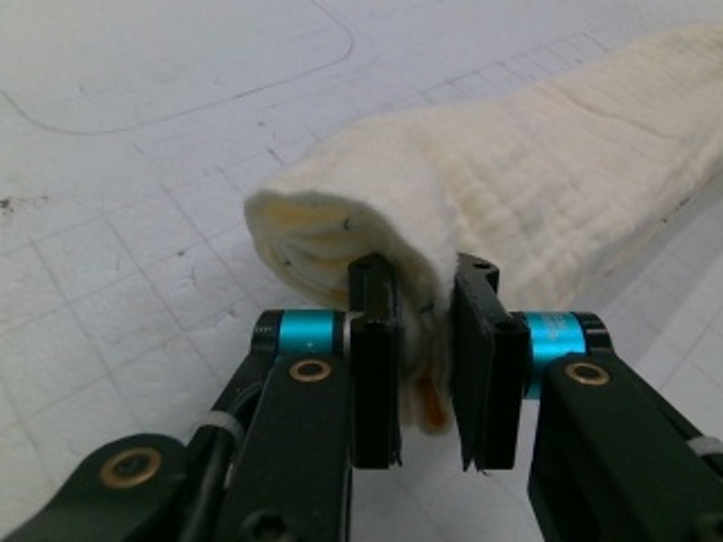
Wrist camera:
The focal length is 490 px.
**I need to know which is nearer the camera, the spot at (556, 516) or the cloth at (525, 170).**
The spot at (556, 516)

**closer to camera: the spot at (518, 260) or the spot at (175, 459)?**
The spot at (175, 459)

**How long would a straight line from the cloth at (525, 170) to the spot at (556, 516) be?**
Approximately 0.121m

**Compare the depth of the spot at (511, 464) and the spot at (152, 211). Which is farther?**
The spot at (152, 211)

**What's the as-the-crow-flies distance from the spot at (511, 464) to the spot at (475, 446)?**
Approximately 0.007m

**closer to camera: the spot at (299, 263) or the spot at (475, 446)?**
The spot at (475, 446)

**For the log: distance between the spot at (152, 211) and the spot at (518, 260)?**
Approximately 0.110m

